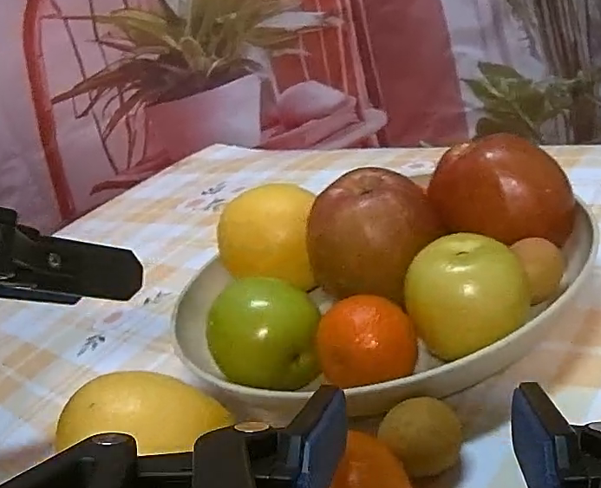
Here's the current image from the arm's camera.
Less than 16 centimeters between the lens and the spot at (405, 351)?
No
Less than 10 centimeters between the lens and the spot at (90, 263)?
No
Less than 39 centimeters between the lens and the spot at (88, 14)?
No
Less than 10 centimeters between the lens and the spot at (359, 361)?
No
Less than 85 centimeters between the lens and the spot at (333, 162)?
Yes
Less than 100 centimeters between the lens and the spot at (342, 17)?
Yes
